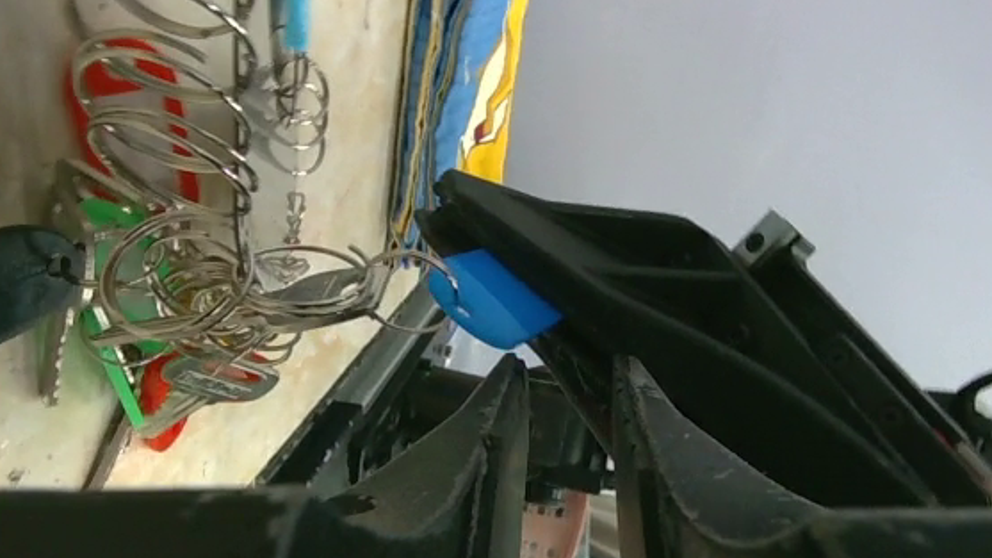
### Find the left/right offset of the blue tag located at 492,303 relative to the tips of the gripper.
left 1.7 cm

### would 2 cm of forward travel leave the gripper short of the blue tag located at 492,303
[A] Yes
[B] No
[B] No

